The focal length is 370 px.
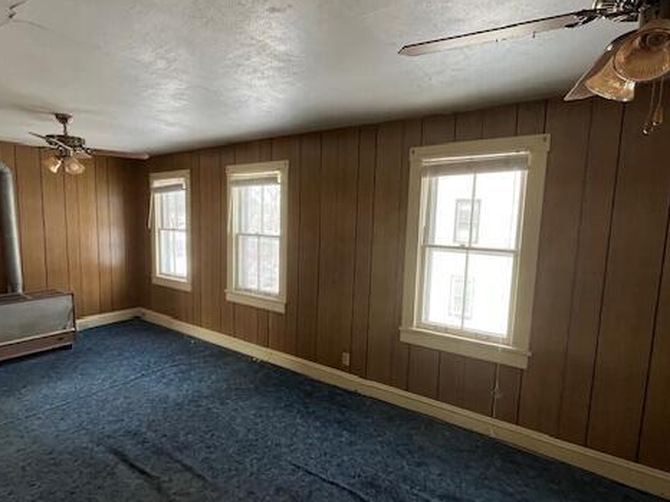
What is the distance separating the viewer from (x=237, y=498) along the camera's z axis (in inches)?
81.6

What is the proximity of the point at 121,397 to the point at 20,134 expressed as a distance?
299cm

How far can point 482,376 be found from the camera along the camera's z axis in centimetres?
295

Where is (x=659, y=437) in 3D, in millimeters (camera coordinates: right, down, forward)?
(1960, 1144, 2429)

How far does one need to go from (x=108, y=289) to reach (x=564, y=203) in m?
5.59

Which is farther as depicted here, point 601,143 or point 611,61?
point 601,143

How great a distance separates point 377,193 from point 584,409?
2.16 metres

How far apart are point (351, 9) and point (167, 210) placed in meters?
4.46

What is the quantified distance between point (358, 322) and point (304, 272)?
0.78 metres

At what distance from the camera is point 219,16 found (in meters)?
1.54

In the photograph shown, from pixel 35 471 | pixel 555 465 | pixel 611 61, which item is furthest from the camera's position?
pixel 555 465

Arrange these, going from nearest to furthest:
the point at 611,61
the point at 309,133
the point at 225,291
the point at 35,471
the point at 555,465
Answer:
the point at 611,61, the point at 35,471, the point at 555,465, the point at 309,133, the point at 225,291

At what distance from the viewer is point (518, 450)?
9.05 ft

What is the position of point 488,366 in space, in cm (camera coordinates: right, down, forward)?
(115, 88, 293)

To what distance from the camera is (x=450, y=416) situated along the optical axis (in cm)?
308

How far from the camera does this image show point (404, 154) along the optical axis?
322 cm

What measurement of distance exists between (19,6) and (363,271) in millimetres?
2810

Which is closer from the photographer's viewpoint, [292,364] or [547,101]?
[547,101]

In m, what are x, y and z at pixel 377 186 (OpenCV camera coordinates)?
(0.36, -0.57, 3.36)

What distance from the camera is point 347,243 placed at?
11.7 ft

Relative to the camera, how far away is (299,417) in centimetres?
300

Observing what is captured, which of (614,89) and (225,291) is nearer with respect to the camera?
(614,89)

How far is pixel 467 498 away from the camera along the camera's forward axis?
7.33 feet
